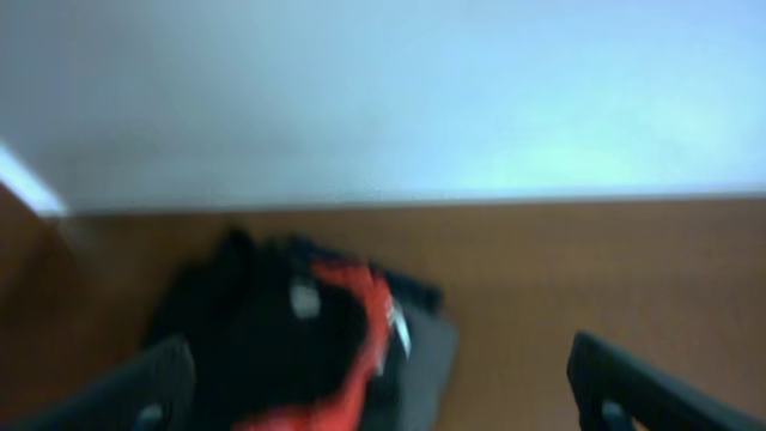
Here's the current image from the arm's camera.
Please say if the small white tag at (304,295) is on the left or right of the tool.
Left.
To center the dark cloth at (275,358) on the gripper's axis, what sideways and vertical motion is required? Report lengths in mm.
Left 93 millimeters, down 186 millimeters.
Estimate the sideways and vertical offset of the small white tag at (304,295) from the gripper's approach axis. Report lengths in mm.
Left 75 millimeters, down 157 millimeters.
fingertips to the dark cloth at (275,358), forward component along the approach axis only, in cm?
17.5 centimeters.
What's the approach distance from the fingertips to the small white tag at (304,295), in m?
0.226 meters.
